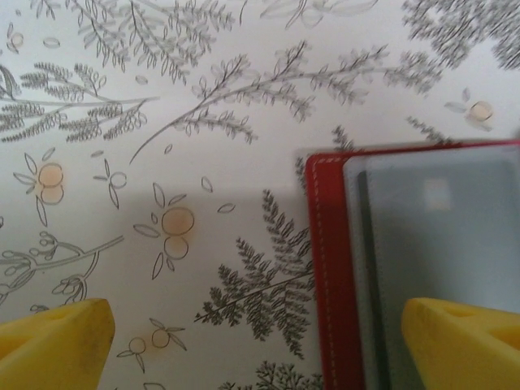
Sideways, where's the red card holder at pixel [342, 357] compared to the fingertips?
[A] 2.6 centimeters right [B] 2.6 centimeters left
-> [A]
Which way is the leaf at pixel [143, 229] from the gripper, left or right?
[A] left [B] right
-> [A]
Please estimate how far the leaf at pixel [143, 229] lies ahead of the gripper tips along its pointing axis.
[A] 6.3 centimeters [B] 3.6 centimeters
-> [B]
